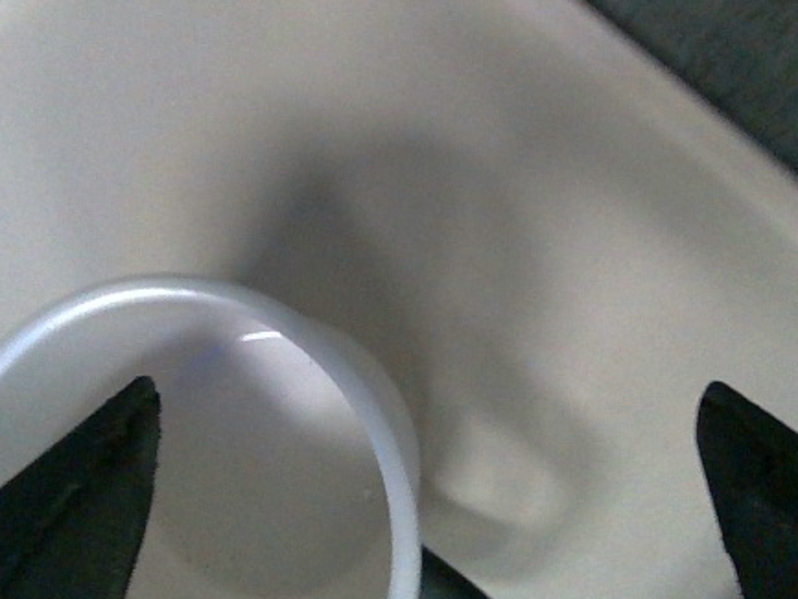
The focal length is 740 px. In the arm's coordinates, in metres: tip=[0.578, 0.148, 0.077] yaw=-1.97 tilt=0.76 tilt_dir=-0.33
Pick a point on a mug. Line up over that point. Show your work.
Mug: at (284, 559)
Going straight down, the gripper lands at: (420, 408)
Offset right in the image: about -0.038 m
Offset up in the image: about -0.043 m
Image right, in the arm's axes = (cos(yaw), sin(yaw)) = (cos(-1.97), sin(-1.97)) = (-0.389, -0.921)
Image up, in the arm's axes = (-sin(yaw), cos(yaw)) = (0.921, -0.389)
Move = offset right * image right + offset up * image up = -0.038 * (-0.389, -0.921) + (-0.043) * (0.921, -0.389) = (-0.025, 0.052) m
Goal = tip + move = (0.578, 0.148) + (-0.025, 0.052) = (0.553, 0.200) m
Distance to move = sqrt((-0.025)^2 + 0.052^2) = 0.058 m
Lined up to begin with (within 0.02 m)? 0.058 >= 0.02, so no
